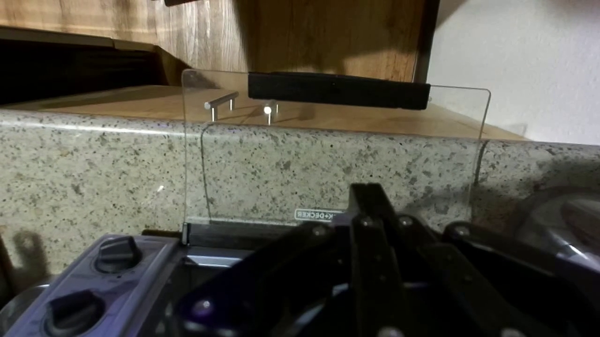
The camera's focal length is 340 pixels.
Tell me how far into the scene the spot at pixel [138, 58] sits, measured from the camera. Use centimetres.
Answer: 105.4
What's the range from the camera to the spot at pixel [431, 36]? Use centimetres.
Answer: 106.2
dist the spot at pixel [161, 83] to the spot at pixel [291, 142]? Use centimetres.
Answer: 99.1
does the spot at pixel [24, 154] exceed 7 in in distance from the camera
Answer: Yes
